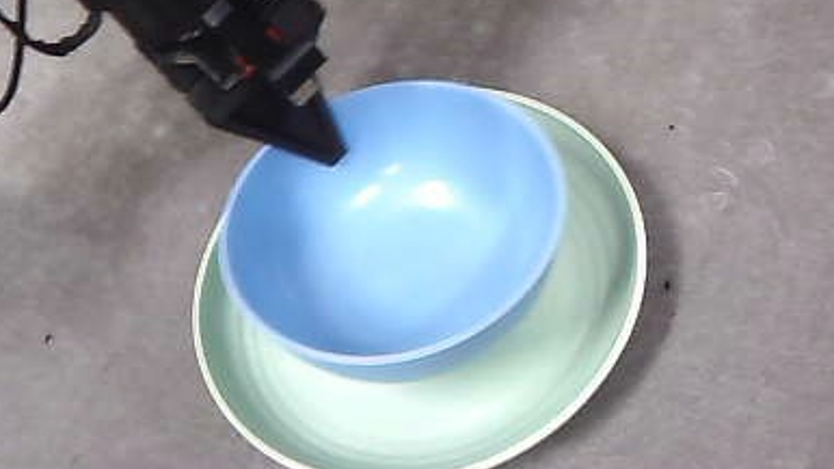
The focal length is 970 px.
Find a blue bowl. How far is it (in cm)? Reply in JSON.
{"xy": [387, 260], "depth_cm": 44.2}
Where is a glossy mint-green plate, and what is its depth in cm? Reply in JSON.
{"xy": [459, 422], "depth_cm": 40.0}
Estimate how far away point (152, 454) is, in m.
0.45
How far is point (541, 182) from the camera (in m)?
0.39
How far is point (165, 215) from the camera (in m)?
0.52
